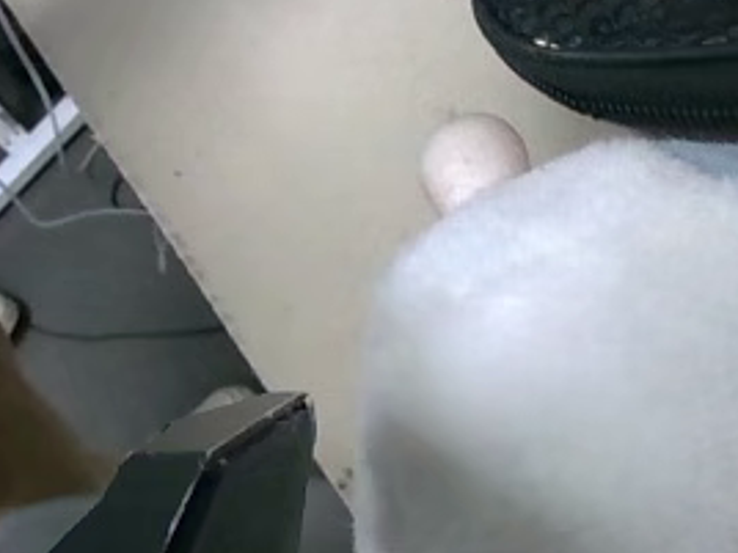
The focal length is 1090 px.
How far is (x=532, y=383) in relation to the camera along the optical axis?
0.10 m

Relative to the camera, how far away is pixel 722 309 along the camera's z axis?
0.10 m

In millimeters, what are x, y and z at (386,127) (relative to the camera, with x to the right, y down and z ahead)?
(4, -31, 227)

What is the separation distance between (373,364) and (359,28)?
0.494 feet

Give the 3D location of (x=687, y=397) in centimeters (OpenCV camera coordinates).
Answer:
(2.8, 1.1, 9.2)

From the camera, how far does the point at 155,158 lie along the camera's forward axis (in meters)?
0.25

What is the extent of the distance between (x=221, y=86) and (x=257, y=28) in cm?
1.7

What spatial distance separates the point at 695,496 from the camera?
8.9 cm

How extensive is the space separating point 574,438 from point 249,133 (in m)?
0.17

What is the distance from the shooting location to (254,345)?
215mm

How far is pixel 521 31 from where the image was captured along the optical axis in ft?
0.61

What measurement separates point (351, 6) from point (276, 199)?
0.165 feet

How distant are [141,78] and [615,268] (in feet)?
0.63

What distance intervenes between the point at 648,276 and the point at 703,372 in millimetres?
11

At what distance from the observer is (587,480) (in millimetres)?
92

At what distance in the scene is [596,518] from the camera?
9.1 cm

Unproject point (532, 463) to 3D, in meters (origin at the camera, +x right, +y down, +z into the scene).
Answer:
(0.014, 0.016, 0.094)

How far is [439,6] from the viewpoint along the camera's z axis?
0.24 m
